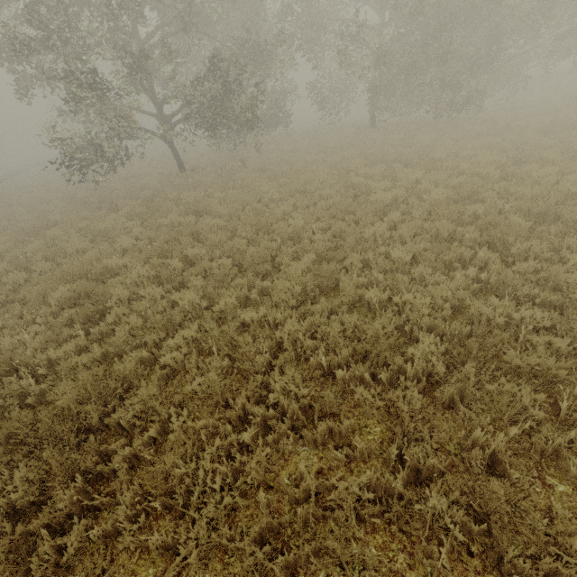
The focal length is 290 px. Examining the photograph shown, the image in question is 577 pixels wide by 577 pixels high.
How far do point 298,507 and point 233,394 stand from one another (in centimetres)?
163

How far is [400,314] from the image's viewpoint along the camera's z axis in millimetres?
5066

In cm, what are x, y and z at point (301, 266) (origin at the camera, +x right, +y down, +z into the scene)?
(27, -46, 599)

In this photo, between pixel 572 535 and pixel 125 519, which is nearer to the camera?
pixel 572 535

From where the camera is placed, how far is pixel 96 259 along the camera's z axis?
8516 millimetres

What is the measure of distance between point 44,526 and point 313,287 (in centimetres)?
472

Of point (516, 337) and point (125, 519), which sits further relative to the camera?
point (516, 337)

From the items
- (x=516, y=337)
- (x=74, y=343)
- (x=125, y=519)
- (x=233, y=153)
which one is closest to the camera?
(x=125, y=519)

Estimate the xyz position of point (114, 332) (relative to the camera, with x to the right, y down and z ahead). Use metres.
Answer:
(-3.48, 0.87, 5.75)

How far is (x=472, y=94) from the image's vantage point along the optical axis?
16.4m

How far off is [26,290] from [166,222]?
13.8ft

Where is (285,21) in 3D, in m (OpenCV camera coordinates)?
(-0.19, -15.98, 17.25)

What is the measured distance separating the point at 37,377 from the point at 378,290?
607cm

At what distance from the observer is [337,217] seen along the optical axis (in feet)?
28.4

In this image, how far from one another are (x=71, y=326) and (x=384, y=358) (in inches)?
256

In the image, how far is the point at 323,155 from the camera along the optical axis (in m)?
15.3

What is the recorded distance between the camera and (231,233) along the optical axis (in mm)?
9180

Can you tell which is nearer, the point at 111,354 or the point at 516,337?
the point at 516,337

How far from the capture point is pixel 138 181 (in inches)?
695

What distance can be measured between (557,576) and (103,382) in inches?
200

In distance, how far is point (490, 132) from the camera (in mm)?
13805

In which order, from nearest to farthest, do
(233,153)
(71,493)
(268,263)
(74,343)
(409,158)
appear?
(71,493), (74,343), (268,263), (409,158), (233,153)

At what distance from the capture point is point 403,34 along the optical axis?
16.4m
